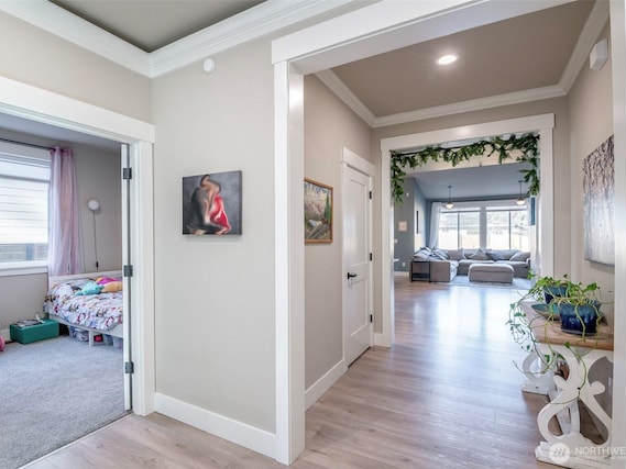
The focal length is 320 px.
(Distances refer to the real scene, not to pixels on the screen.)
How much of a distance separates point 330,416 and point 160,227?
193 cm

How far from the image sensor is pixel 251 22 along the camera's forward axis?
1956 mm

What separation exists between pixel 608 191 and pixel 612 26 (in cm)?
105

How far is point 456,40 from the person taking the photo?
7.69ft

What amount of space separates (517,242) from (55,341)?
13815 mm

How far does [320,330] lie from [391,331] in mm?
1572

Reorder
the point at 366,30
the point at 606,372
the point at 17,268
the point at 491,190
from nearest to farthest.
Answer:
the point at 366,30 → the point at 606,372 → the point at 17,268 → the point at 491,190

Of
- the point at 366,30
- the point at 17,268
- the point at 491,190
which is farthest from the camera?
the point at 491,190

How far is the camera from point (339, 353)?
3.07 metres

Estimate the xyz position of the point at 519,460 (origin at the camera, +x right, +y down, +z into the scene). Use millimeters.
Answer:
(1234, 1360, 1975)

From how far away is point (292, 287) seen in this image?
1900 millimetres

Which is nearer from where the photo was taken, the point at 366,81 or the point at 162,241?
the point at 162,241

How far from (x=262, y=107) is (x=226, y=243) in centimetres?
91

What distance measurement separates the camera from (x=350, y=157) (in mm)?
3290

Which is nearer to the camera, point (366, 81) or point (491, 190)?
point (366, 81)

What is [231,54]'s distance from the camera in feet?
6.87

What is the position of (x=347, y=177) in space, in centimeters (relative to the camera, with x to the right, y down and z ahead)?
(33, -58, 324)

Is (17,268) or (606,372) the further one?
(17,268)

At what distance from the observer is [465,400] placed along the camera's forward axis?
2684 millimetres

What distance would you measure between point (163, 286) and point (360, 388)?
6.25 ft

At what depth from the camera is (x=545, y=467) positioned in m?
1.92

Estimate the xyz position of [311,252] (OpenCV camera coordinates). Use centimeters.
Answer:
(-2, 14, 257)

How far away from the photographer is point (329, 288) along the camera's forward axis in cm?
286
